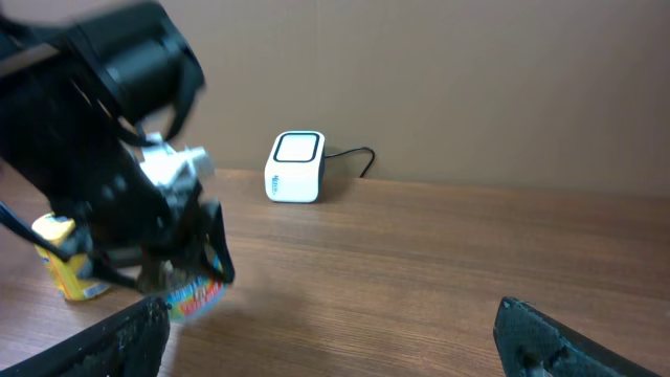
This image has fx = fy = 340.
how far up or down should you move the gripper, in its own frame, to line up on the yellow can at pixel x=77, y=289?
0.176m down.
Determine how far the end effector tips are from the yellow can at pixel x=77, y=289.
0.384m.
